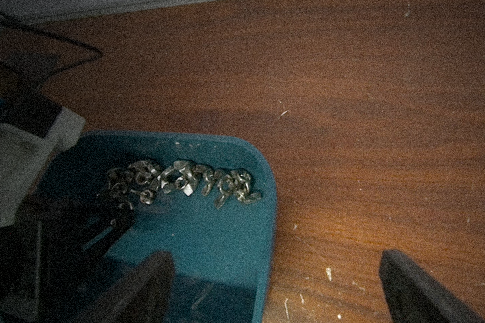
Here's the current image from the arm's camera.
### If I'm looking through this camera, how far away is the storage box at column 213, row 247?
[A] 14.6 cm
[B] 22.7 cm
B

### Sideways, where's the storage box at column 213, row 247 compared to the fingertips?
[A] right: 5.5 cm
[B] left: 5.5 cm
B

